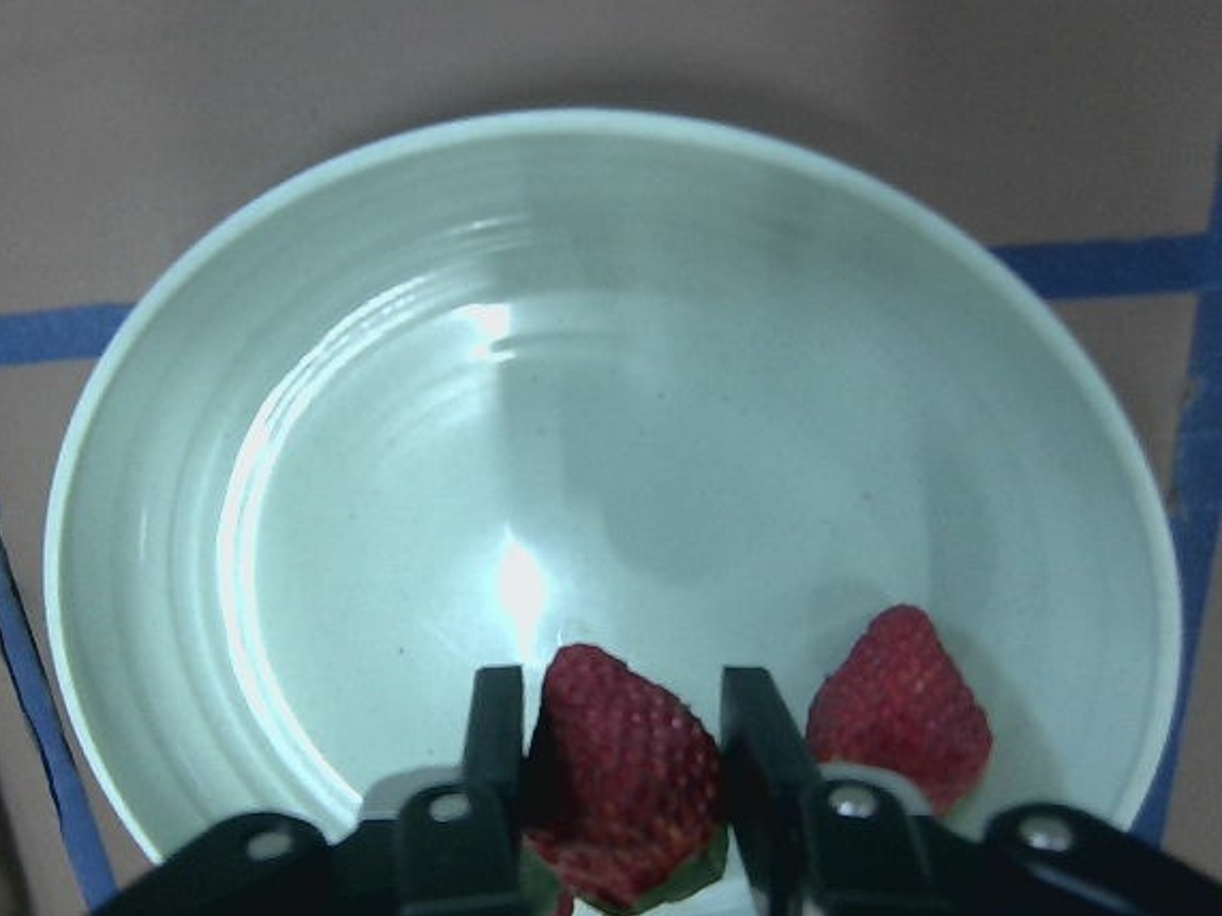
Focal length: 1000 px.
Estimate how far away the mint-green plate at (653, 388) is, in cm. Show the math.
Actual size ~ 17.7 cm
Opposite edges: (55, 492), (1141, 460)
Apparent size = sqrt((1141 - 55)**2 + (492 - 460)**2) = 1086 px
Depth = focal length * actual size / apparent size = 1000 * 17.7 / 1086 = 16.3 cm
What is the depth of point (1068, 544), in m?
0.168
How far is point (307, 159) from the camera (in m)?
0.174
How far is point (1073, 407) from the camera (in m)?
0.153
